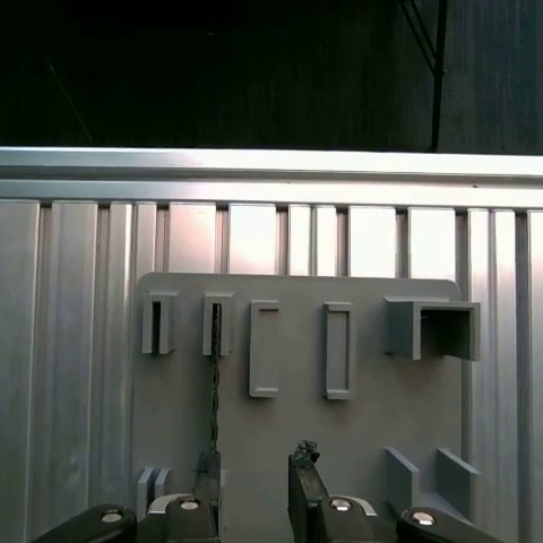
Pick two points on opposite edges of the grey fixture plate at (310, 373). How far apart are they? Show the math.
Physical size ≈ 20.9 cm
Edge pixels: (133, 407), (460, 410)
Size in the image = √((460 − 133)² + (410 − 407)²) = 327 px
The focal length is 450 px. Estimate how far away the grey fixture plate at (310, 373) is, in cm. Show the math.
Depth = focal length × physical size ÷ size in the image = 450 × 20.9 ÷ 327 = 28.8 cm
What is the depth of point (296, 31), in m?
1.145
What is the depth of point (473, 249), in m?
0.295
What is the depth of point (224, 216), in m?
0.302
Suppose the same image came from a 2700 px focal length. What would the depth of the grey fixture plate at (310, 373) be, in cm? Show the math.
Depth = focal length × physical size ÷ size in the image = 2700 × 20.9 ÷ 327 = 172.6 cm
